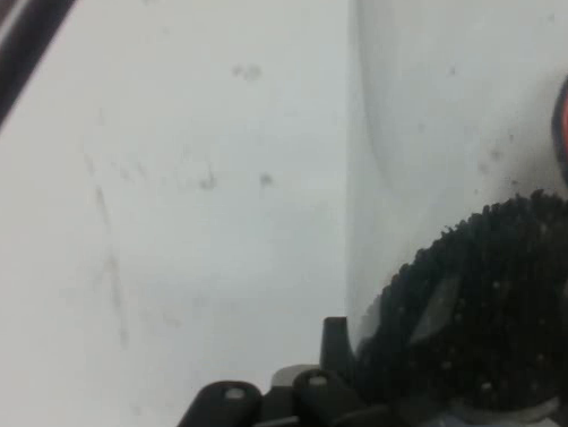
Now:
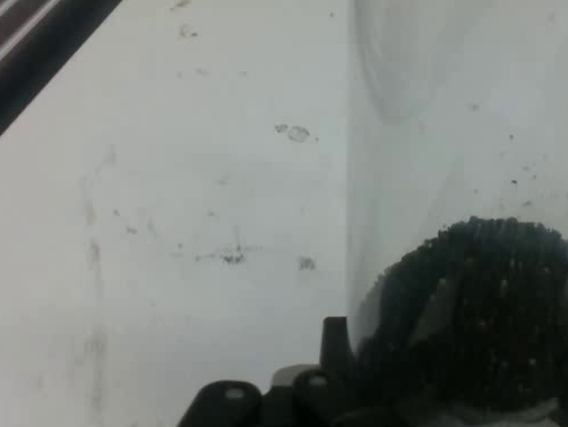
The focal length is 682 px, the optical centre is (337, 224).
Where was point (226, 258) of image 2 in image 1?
[201, 185]
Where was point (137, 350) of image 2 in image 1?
[141, 264]
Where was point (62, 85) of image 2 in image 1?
[51, 61]
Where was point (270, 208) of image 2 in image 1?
[233, 139]
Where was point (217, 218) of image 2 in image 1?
[191, 153]
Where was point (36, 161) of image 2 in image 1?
[41, 129]
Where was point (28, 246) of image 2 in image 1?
[47, 198]
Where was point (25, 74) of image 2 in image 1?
[21, 53]
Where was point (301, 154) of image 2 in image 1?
[254, 90]
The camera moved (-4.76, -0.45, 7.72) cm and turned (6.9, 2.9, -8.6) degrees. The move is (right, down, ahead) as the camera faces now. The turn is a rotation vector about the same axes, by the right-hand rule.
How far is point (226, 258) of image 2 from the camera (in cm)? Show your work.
Match in image 1: (201, 185)
Lens distortion: small
Corrected for the turn = (201, 185) rotated by (-6.9, -2.9, 8.6) degrees = (166, 244)
Disparity in x = 166 - 226 = -60 px
Pixels from centre = 166 - 337 = -171 px
Depth = (focal length * move right - pixels from centre * move ahead) / disparity = (682 * (-4.76) - (-171) * 7.72) / (-60) = (-3246.32 - (-1320.12)) / (-60) = -1926.2 / (-60) = 32.1 cm
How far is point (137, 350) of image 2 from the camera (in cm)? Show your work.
Match in image 1: (141, 264)
Lens distortion: small
Corrected for the turn = (141, 264) rotated by (-6.9, -2.9, 8.6) degrees = (90, 315)
Disparity in x = 90 - 137 = -47 px
Pixels from centre = 90 - 337 = -247 px
Depth = (focal length * move right - pixels from centre * move ahead) / disparity = (682 * (-4.76) - (-247) * 7.72) / (-47) = (-3246.32 - (-1906.84)) / (-47) = -1339.48 / (-47) = 28.5 cm
